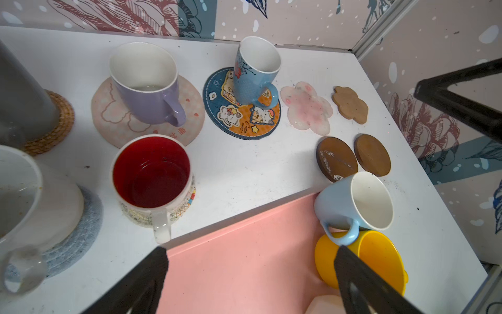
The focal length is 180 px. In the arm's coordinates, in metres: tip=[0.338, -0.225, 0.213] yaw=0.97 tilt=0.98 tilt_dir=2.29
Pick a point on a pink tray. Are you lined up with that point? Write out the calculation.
Pink tray: pixel (246, 268)
Spot straight below the gripper: (204, 250)
Error right in the image ~ 0.065 m
Error up in the image ~ -0.023 m
Image right, in the arm's axes = (cos(yaw), sin(yaw)) = (cos(0.97), sin(0.97)) = (0.565, 0.825)
Image up, in the arm's axes = (-sin(yaw), cos(yaw)) = (-0.825, 0.565)
Move = error right * image right + error up * image up = 0.065 * (0.565, 0.825) + (-0.023) * (-0.825, 0.565) = (0.056, 0.041) m
Target = tip + move = (0.338, -0.225) + (0.056, 0.041) = (0.394, -0.184) m
Length of the move = sqrt(0.056**2 + 0.041**2) = 0.069 m
Lined up (within 0.02 m)? 0.069 >= 0.02, so no
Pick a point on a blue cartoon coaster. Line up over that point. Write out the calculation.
Blue cartoon coaster: pixel (248, 122)
Spot straight below the gripper: (204, 250)
Error right in the image ~ 0.066 m
Error up in the image ~ 0.227 m
Image right, in the arm's axes = (cos(yaw), sin(yaw)) = (cos(0.97), sin(0.97)) = (0.565, 0.825)
Image up, in the arm's axes = (-sin(yaw), cos(yaw)) = (-0.825, 0.565)
Move = error right * image right + error up * image up = 0.066 * (0.565, 0.825) + 0.227 * (-0.825, 0.565) = (-0.150, 0.183) m
Target = tip + move = (0.338, -0.225) + (-0.150, 0.183) = (0.188, -0.042) m
Length of the move = sqrt((-0.150)**2 + 0.183**2) = 0.237 m
Lined up before moving (within 0.02 m)? 0.237 >= 0.02, so no
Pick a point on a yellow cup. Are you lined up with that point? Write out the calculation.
Yellow cup: pixel (374, 249)
Spot straight below the gripper: (204, 250)
Error right in the image ~ 0.246 m
Error up in the image ~ 0.000 m
Image right, in the arm's axes = (cos(yaw), sin(yaw)) = (cos(0.97), sin(0.97)) = (0.565, 0.825)
Image up, in the arm's axes = (-sin(yaw), cos(yaw)) = (-0.825, 0.565)
Move = error right * image right + error up * image up = 0.246 * (0.565, 0.825) + 0.000 * (-0.825, 0.565) = (0.139, 0.203) m
Target = tip + move = (0.338, -0.225) + (0.139, 0.203) = (0.477, -0.022) m
Length of the move = sqrt(0.139**2 + 0.203**2) = 0.246 m
Lined up (within 0.02 m)? 0.246 >= 0.02, so no
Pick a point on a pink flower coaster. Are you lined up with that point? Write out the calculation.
Pink flower coaster: pixel (311, 110)
Spot straight below the gripper: (204, 250)
Error right in the image ~ 0.234 m
Error up in the image ~ 0.297 m
Image right, in the arm's axes = (cos(yaw), sin(yaw)) = (cos(0.97), sin(0.97)) = (0.565, 0.825)
Image up, in the arm's axes = (-sin(yaw), cos(yaw)) = (-0.825, 0.565)
Move = error right * image right + error up * image up = 0.234 * (0.565, 0.825) + 0.297 * (-0.825, 0.565) = (-0.113, 0.361) m
Target = tip + move = (0.338, -0.225) + (-0.113, 0.361) = (0.225, 0.136) m
Length of the move = sqrt((-0.113)**2 + 0.361**2) = 0.378 m
Lined up (within 0.02 m)? 0.378 >= 0.02, so no
